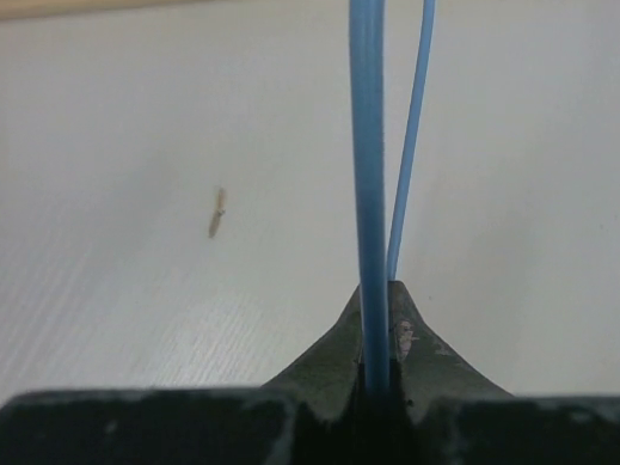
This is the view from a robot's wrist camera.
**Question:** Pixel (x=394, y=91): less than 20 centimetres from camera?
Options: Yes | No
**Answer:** No

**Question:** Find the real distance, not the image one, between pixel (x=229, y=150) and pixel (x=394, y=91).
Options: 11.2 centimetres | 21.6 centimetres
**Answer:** 11.2 centimetres

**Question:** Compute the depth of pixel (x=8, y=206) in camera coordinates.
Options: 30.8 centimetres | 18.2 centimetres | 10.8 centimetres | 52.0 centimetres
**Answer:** 30.8 centimetres

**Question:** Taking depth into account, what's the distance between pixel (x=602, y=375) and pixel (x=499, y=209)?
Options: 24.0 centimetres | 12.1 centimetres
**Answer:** 12.1 centimetres

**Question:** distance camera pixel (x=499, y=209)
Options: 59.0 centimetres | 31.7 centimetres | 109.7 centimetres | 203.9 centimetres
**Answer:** 31.7 centimetres

